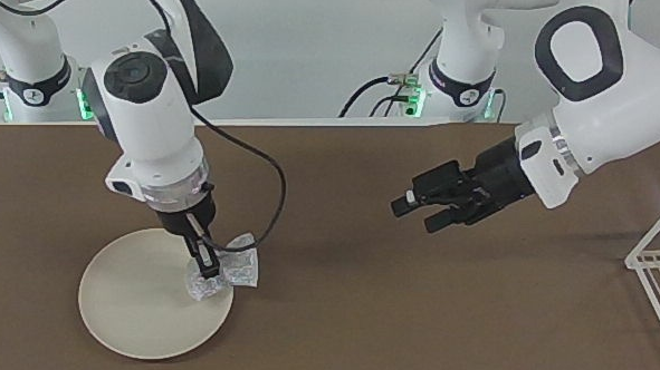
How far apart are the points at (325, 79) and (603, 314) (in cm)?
115.1
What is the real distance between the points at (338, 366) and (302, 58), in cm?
117.6
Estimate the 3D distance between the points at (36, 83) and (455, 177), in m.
0.822
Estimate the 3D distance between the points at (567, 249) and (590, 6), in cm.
45.3
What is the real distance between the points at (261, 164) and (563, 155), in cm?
54.4
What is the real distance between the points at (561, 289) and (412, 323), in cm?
24.3
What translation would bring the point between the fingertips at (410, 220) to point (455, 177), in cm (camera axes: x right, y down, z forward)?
2.9, -4.4, -10.4
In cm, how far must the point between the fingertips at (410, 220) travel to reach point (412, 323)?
18.5
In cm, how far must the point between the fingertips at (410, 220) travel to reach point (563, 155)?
21.1
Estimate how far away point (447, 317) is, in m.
1.021
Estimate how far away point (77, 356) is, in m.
0.972
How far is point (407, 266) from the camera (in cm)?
107.5
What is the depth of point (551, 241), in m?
1.103
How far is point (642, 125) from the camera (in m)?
0.722
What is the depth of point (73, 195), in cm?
114.5
